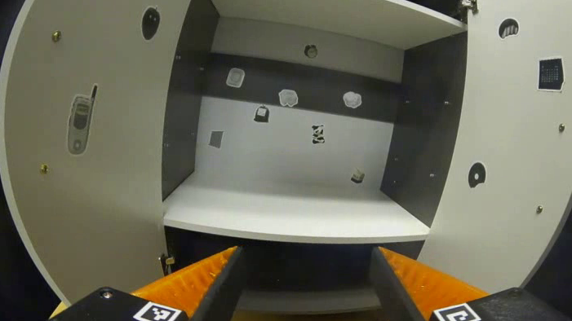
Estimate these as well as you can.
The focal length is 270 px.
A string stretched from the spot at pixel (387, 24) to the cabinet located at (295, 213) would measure 461 mm.
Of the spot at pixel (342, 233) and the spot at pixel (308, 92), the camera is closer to the spot at pixel (342, 233).
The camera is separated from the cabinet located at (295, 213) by 455 mm.
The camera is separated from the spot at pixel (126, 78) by 205 mm.
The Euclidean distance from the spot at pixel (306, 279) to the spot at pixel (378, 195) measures 289 mm.
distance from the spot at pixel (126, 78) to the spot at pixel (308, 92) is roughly 472 mm
